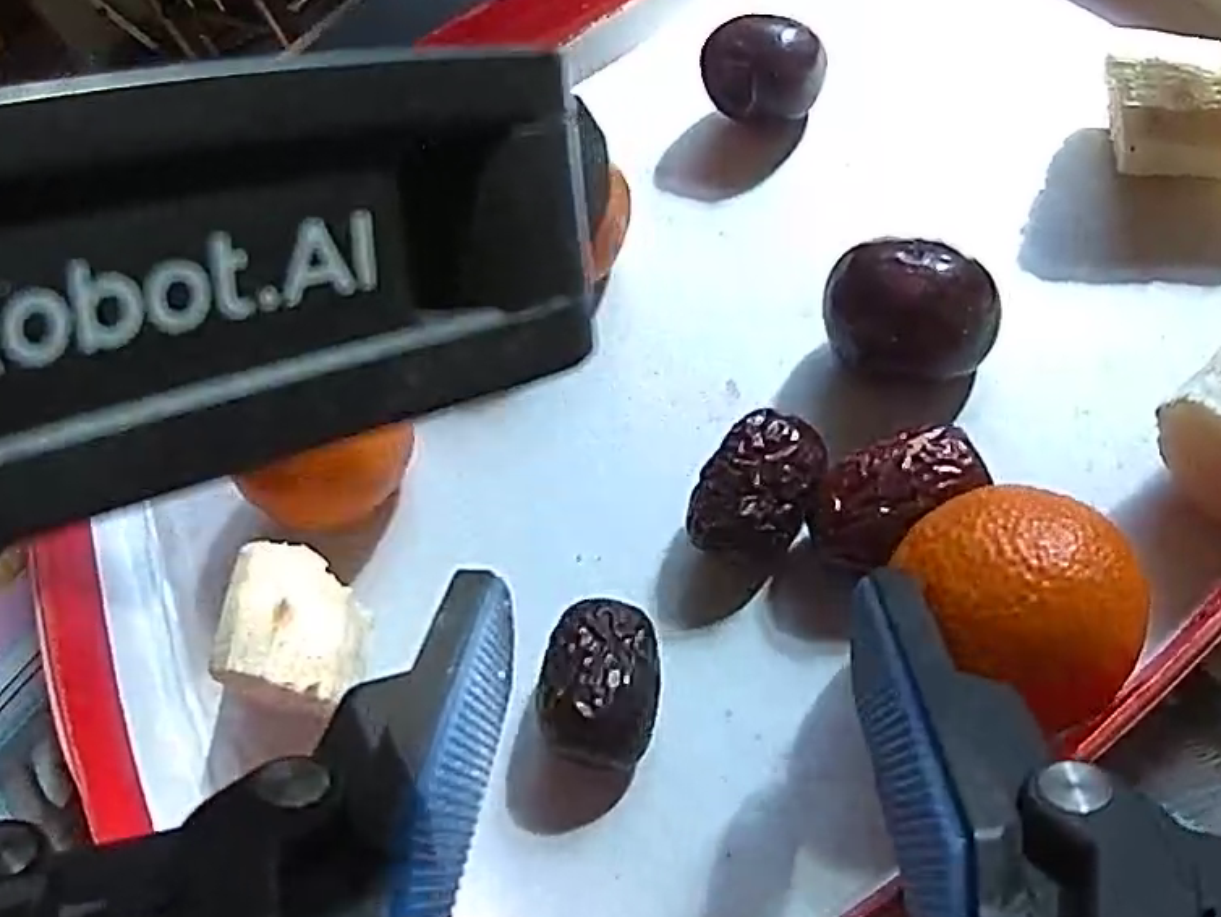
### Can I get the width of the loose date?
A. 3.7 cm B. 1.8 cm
B.

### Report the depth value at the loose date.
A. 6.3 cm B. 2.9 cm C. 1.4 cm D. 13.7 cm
D.

